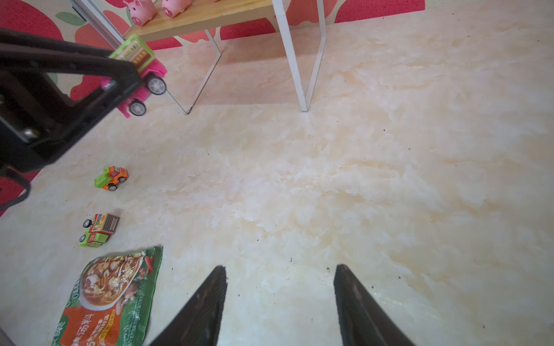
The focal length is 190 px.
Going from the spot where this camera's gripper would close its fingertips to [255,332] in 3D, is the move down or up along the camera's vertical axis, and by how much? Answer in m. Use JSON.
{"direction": "down", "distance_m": 0.126}

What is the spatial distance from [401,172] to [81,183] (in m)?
0.64

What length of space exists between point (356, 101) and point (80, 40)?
860 millimetres

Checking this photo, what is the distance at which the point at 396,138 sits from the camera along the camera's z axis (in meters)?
0.28

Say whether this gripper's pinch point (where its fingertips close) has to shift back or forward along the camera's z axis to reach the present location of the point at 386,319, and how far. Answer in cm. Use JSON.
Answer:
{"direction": "back", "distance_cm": 3.2}

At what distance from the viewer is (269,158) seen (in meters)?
0.32

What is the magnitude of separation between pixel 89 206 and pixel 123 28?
59.6 cm

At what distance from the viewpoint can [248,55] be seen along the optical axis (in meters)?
0.49

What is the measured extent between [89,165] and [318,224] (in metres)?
0.56

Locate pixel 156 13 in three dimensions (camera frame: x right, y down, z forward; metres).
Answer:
(-0.210, -0.239, 0.328)

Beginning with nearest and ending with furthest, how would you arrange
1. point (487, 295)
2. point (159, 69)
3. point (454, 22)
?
point (159, 69)
point (487, 295)
point (454, 22)

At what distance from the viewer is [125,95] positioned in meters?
0.14

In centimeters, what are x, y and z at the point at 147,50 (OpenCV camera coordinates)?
(-9.6, -7.7, 14.0)

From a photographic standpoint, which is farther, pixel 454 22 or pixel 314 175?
pixel 454 22

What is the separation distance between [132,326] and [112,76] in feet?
0.92

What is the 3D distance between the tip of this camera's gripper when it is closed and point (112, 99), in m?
0.15

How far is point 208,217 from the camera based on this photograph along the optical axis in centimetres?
30.4

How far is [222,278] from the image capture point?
0.09m

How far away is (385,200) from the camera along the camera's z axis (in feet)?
0.80

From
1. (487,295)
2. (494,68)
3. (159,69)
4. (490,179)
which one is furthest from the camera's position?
(494,68)

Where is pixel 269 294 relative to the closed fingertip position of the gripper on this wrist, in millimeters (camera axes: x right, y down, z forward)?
(-11, 95, 136)

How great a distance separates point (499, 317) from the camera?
171 millimetres

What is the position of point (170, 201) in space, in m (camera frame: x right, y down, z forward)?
(-0.192, 0.061, 0.342)

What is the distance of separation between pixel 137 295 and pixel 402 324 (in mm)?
318

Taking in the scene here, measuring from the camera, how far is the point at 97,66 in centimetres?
12.3

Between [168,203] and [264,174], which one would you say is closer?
[264,174]

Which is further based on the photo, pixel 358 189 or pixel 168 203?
pixel 168 203
